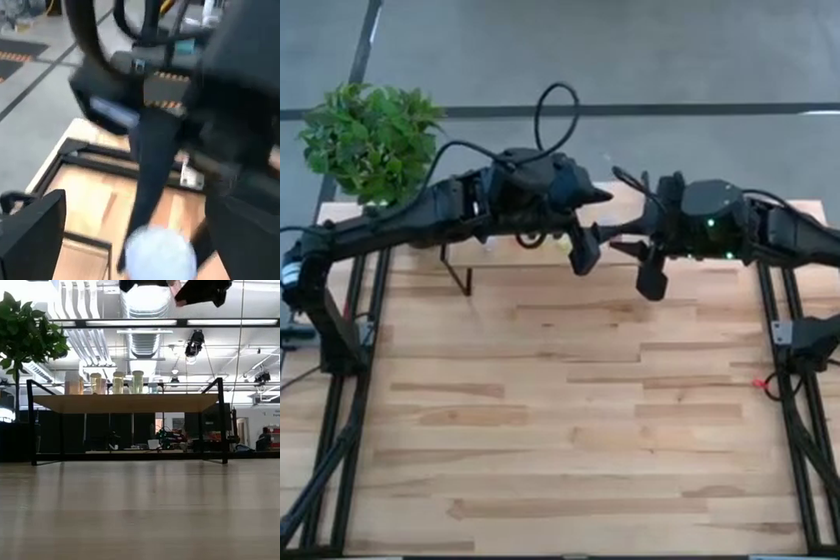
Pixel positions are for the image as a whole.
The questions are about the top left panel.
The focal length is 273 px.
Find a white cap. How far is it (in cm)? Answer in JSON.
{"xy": [159, 258], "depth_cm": 9.9}
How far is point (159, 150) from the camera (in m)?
0.145
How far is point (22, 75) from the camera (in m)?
2.730
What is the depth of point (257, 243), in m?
0.074
